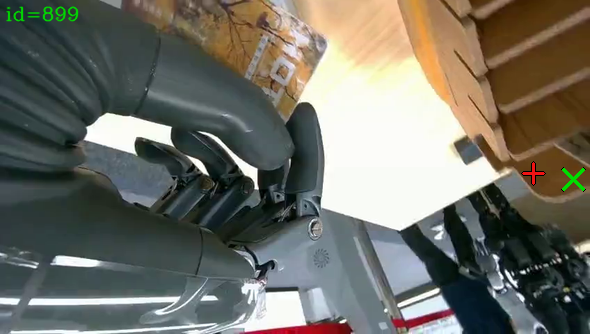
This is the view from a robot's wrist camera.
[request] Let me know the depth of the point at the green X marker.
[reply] 15.2 centimeters
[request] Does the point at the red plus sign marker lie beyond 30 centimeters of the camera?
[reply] Nope
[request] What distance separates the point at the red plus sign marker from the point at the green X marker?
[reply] 1.6 centimeters
